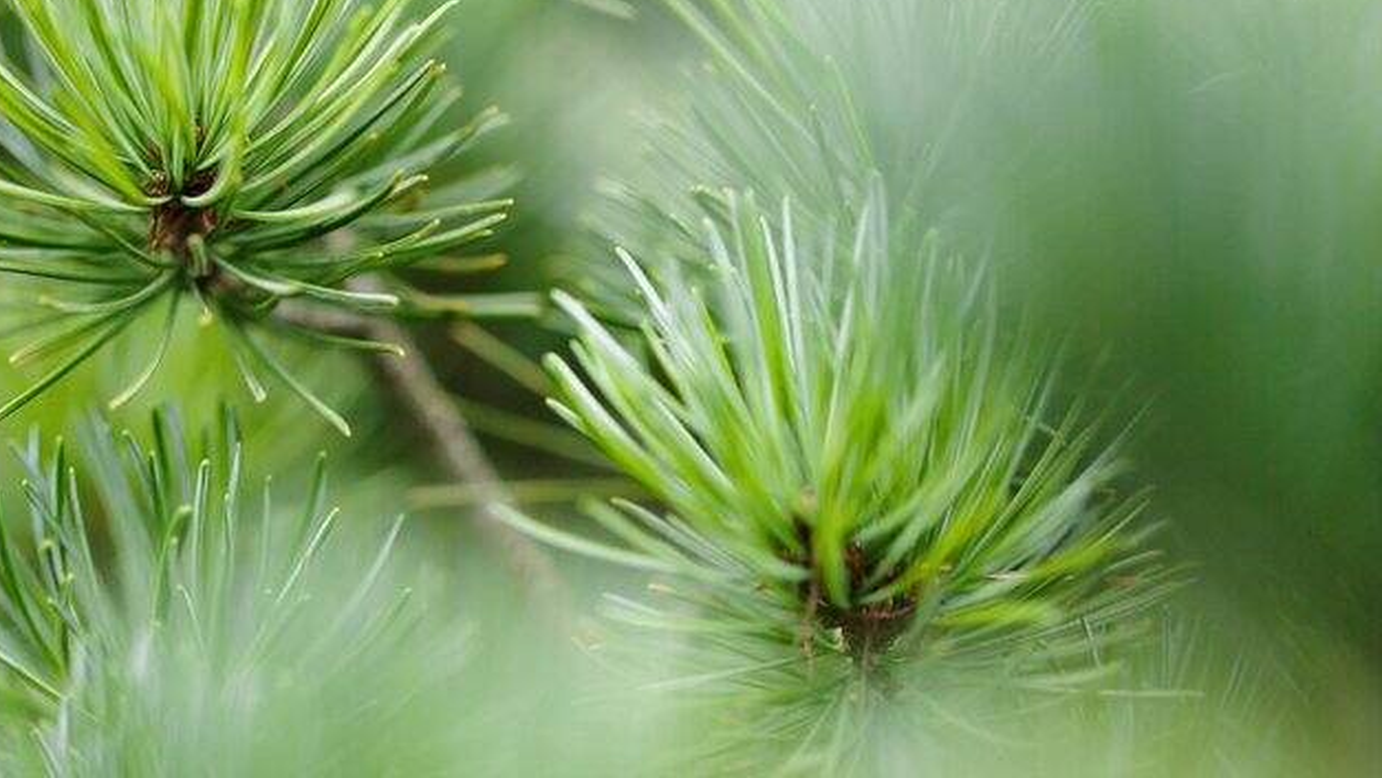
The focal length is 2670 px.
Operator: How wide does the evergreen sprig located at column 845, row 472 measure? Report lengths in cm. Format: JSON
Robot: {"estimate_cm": 8.5}
